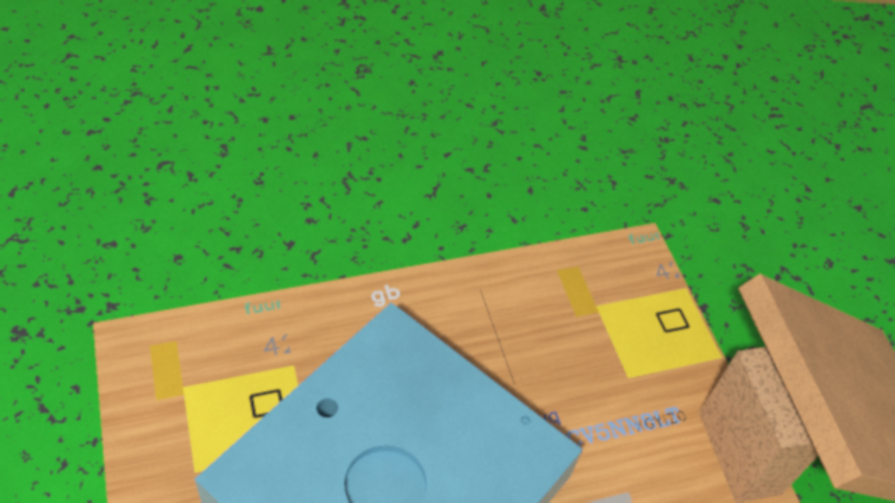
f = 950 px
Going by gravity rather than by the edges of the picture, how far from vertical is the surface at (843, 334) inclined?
54°.
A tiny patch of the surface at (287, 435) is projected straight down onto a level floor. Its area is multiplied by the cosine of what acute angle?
0°.
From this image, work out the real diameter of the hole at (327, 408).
1.4 centimetres.
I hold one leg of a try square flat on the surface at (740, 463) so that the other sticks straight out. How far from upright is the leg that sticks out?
90°.
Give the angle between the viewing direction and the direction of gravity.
37°.
